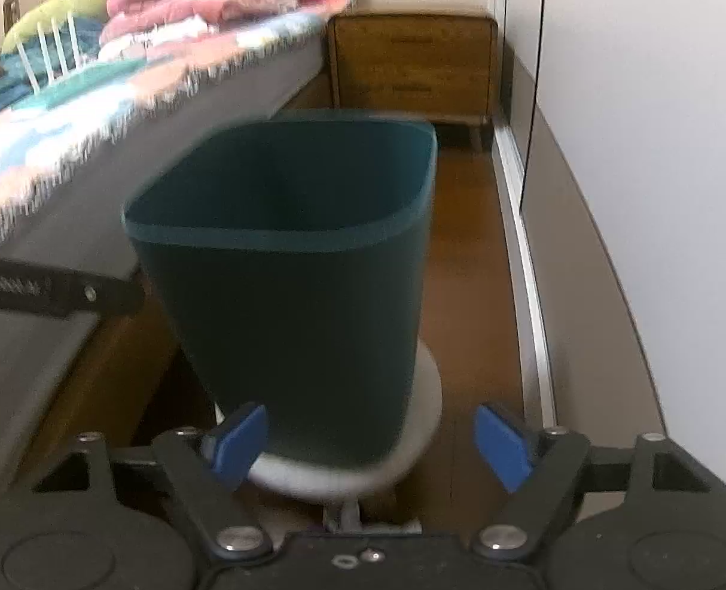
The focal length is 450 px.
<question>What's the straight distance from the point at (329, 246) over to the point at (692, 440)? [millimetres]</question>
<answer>232 millimetres</answer>
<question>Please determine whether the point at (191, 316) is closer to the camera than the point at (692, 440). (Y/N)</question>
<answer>N</answer>
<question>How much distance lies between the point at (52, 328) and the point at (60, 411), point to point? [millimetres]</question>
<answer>84 millimetres</answer>
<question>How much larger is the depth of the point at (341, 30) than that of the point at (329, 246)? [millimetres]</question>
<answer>812 millimetres</answer>
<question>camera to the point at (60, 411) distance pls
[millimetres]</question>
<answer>361 millimetres</answer>
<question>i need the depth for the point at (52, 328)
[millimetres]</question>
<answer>368 millimetres</answer>
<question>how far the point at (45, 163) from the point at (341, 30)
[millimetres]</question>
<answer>961 millimetres</answer>
